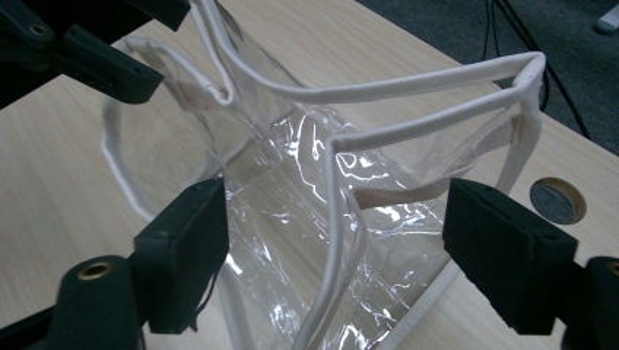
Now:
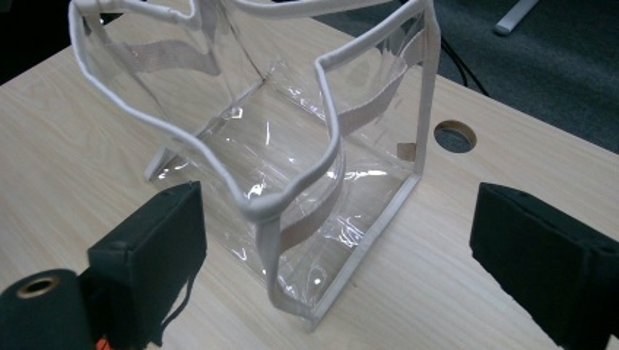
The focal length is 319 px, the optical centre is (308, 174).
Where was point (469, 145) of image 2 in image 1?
[574, 213]
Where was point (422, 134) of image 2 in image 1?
hidden
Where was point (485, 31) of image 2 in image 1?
[582, 26]
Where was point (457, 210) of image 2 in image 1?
hidden
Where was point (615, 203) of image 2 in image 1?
out of view
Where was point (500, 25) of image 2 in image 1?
[603, 20]
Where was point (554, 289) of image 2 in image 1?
on the gripper
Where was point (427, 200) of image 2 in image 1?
hidden
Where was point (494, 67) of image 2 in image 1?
[586, 72]
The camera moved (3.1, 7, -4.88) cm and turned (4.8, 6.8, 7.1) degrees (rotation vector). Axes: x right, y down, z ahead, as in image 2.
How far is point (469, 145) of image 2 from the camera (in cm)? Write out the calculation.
Same point in image 1: (574, 213)
Lens distortion: small
Without the rotation = (574, 213) rotated by (-4.8, -6.8, -7.1) degrees = (521, 207)
Shift in y = 207 - 145 = 62 px
Pixels from centre = 207 - 174 = 33 px
Depth = (focal length * move down - pixels from centre * move ahead) / shift = (319 * 7 - 33 * (-4.88)) / 62 = (2233 - (-161.04)) / 62 = 2394.04 / 62 = 38.6 cm
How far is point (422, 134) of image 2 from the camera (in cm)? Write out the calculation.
Same point in image 1: hidden, so can't triangulate
Depth: about 32.2 cm
